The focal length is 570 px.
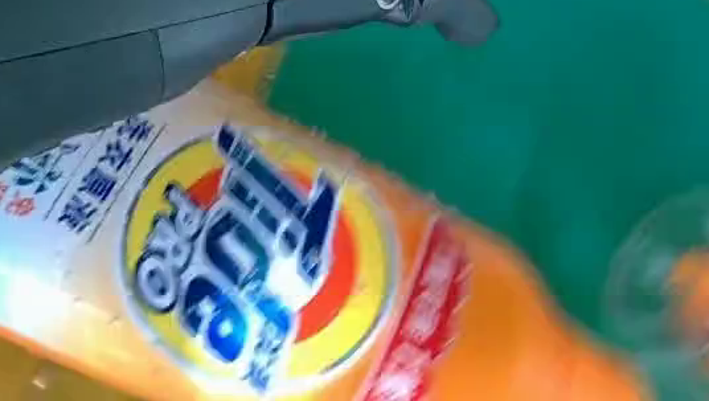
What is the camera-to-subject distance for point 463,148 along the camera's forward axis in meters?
0.21

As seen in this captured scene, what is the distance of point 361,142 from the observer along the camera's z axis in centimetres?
20.6

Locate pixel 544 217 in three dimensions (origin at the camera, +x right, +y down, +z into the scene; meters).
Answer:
(0.069, 0.006, 0.211)

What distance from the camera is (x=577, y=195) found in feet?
0.71

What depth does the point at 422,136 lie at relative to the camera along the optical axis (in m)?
0.21

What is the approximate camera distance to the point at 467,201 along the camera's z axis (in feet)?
0.68

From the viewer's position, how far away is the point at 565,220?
21.2 cm

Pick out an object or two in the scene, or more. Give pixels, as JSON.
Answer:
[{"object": "orange Tide bottle", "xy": [258, 274]}]

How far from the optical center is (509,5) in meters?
0.23

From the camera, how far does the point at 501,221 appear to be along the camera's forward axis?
207 mm

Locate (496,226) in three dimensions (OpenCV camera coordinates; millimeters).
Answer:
(51, 9, 207)
